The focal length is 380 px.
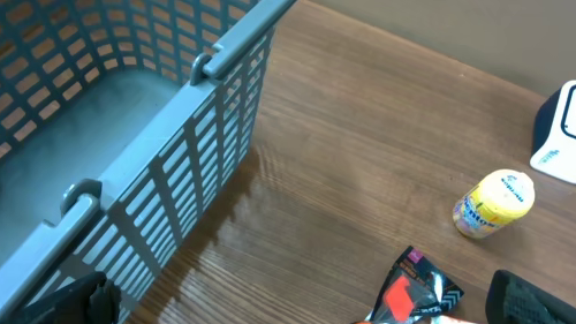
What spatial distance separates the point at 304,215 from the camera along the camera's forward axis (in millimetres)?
481

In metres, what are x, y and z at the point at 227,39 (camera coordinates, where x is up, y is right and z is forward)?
(0.074, -0.037, 0.229)

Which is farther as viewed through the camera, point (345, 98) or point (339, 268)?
point (345, 98)

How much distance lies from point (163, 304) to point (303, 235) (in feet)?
0.583

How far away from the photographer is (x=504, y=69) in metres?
0.648

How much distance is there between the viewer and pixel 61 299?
79mm

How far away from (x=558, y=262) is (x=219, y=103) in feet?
1.585

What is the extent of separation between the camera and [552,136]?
1.673 feet

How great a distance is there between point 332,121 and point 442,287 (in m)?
0.274

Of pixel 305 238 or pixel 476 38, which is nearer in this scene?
pixel 305 238

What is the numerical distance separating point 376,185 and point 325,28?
1.054ft

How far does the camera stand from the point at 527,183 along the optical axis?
0.415 metres

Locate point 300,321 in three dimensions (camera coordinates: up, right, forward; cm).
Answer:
(-17.7, 1.4, 41.6)

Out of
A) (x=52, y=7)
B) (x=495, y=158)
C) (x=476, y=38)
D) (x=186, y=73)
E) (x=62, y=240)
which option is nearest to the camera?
(x=62, y=240)

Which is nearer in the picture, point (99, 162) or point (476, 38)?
point (99, 162)

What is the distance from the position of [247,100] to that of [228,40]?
0.417ft

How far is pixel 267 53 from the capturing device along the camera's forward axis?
13.00 inches

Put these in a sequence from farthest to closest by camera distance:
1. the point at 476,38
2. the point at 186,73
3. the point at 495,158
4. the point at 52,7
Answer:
the point at 476,38, the point at 495,158, the point at 186,73, the point at 52,7

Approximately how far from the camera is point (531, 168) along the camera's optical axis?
0.549 m

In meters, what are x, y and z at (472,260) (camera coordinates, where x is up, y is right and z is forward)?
(-0.125, 0.237, 0.468)

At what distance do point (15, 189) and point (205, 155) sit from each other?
0.267m

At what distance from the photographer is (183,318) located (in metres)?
0.409

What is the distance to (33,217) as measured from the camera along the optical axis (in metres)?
0.418
